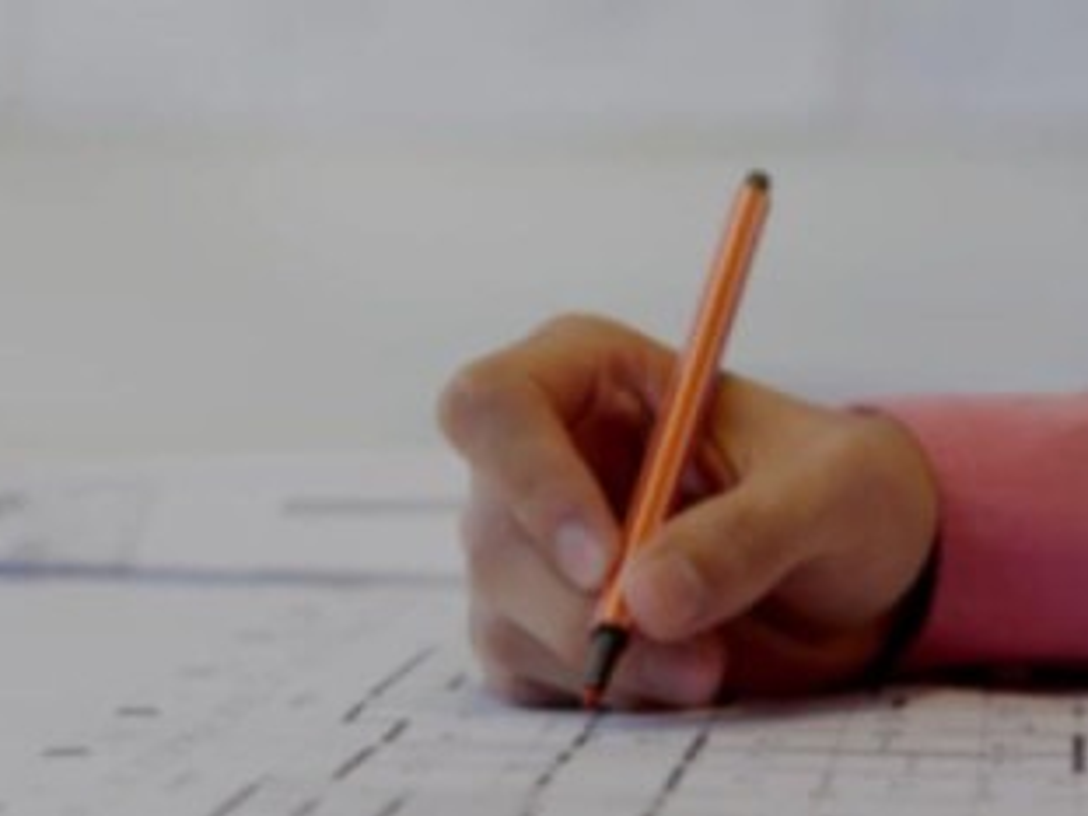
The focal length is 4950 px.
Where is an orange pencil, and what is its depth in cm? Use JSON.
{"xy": [680, 425], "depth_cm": 128.1}
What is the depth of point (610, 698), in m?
1.268
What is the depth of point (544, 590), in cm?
126.7
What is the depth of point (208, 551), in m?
1.568
